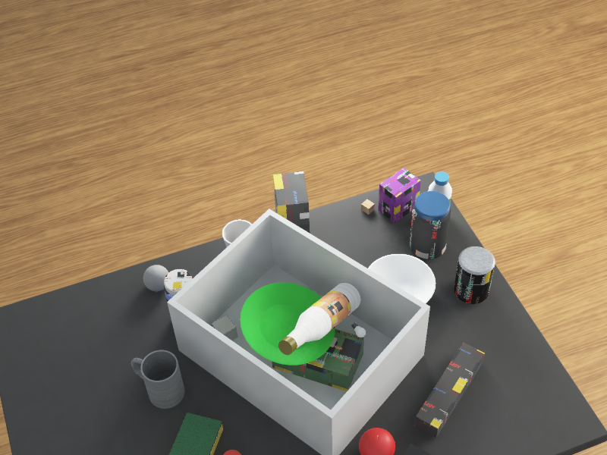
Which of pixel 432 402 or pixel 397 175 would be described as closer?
pixel 432 402

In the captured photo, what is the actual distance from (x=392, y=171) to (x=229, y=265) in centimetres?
140.5

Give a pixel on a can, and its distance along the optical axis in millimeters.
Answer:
(474, 274), 1885 millimeters

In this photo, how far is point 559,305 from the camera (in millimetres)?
2812

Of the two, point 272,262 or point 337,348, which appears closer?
point 337,348

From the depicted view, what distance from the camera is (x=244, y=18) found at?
147.83 inches

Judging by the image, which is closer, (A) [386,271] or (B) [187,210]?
(A) [386,271]

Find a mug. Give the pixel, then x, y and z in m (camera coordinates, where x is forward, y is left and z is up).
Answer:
[159, 371], at (1.846, 0.284, -0.284)

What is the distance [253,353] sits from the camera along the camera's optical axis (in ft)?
6.233

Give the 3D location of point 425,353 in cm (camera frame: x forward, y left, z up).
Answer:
(189.1, -24.7, -25.6)

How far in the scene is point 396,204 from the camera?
206.7 centimetres

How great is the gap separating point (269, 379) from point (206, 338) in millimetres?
161

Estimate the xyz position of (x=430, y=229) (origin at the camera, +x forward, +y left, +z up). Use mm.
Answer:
(1962, -267, -4)

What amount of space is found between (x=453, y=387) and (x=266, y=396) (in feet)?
1.182

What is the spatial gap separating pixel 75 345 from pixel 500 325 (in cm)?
87.9

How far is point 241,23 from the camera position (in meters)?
3.733

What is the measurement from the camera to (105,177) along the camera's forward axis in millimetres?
3210

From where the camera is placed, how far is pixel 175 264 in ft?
6.755

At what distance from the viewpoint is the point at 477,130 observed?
330.5 cm
